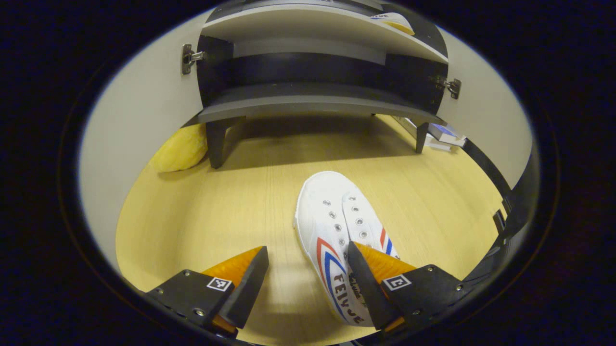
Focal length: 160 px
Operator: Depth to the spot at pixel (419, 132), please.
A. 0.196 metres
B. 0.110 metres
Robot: A
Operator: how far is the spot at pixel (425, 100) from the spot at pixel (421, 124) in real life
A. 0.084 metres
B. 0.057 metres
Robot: B
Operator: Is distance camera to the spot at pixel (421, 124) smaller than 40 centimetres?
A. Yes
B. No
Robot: A
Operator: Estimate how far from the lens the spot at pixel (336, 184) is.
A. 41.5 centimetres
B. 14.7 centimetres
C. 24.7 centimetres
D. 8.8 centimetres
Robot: B
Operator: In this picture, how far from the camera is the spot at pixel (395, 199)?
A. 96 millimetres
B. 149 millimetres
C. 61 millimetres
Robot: B
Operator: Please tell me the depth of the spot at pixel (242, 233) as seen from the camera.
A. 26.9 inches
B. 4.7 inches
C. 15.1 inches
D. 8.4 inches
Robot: B
